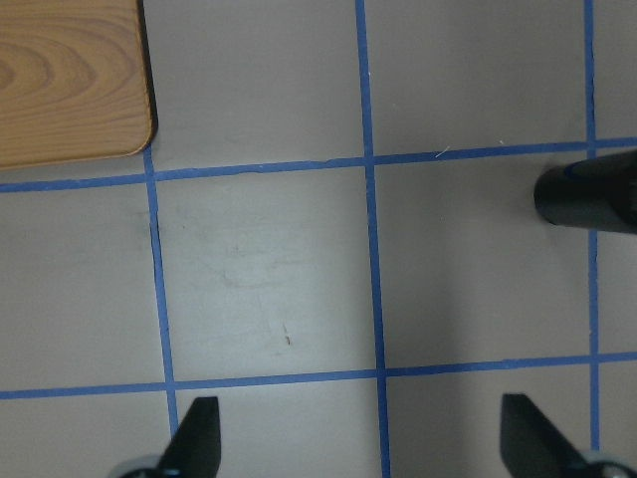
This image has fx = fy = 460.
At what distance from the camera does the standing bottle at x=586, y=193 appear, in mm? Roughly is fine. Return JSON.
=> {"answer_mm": 406}
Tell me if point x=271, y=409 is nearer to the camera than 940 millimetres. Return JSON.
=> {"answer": true}
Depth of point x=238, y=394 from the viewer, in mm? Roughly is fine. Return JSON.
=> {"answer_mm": 530}
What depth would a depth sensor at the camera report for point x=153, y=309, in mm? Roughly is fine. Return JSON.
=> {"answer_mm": 522}
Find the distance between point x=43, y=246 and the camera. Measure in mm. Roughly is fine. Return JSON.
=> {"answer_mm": 517}
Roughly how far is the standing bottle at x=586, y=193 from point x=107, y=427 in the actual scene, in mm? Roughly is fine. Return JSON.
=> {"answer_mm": 564}
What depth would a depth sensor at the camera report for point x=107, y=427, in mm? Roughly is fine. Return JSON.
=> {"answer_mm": 535}
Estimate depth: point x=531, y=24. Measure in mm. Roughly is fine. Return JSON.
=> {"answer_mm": 489}
